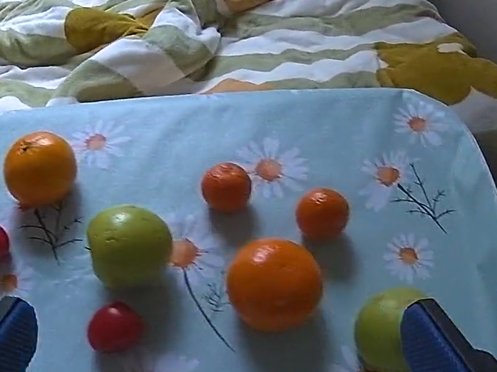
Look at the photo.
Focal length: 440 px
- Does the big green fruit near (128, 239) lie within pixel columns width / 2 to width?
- No
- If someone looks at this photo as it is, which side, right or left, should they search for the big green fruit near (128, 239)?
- Left
